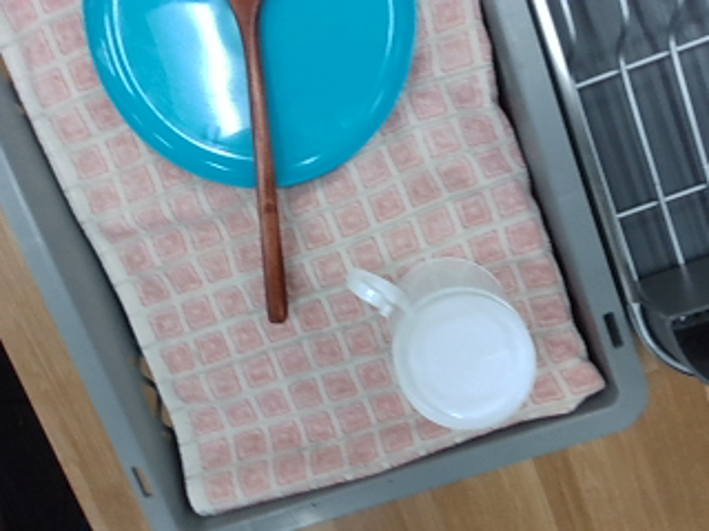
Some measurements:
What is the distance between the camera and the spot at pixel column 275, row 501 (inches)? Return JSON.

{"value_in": 16.0}

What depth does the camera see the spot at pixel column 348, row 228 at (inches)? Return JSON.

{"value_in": 15.1}

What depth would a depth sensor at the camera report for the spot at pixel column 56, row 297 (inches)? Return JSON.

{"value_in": 15.2}

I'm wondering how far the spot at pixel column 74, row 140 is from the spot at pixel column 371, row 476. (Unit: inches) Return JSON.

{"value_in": 10.2}

